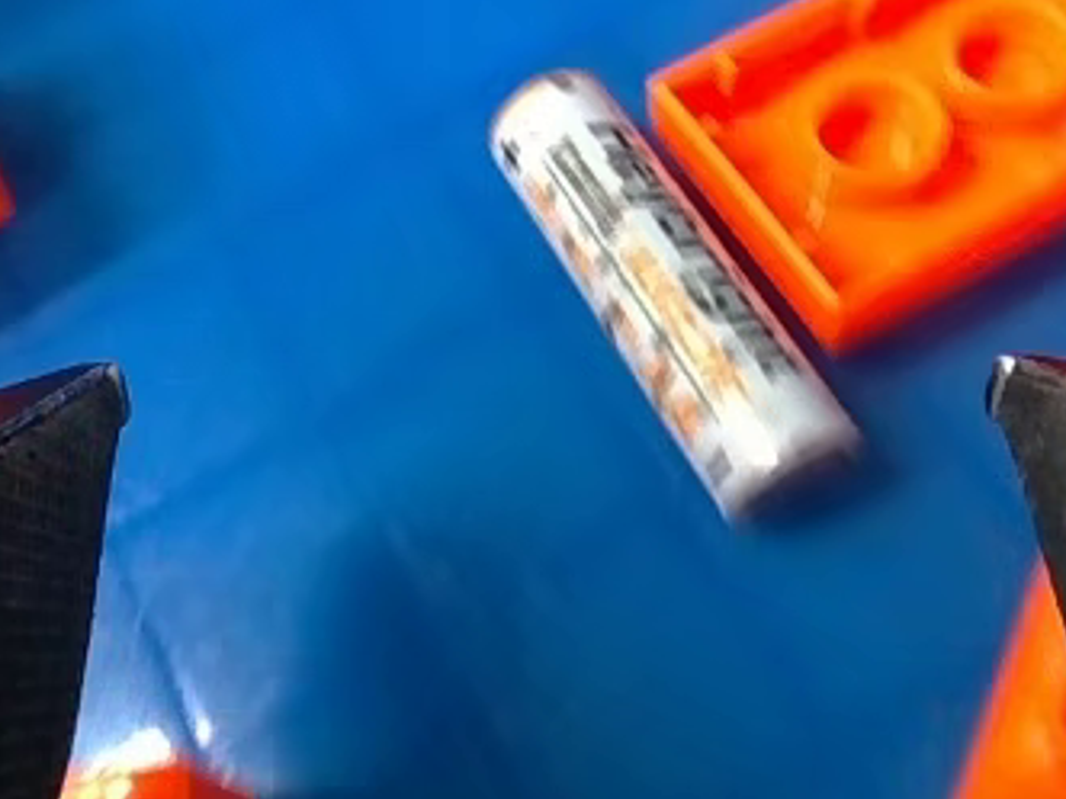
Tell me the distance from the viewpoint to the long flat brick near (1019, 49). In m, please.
I'd estimate 0.128 metres.

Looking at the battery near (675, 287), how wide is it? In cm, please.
1.4 centimetres, roughly.

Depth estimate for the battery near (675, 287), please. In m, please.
The camera is 0.120 metres from the battery near (675, 287).

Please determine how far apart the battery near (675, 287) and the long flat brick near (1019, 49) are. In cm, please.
approx 4.5 centimetres

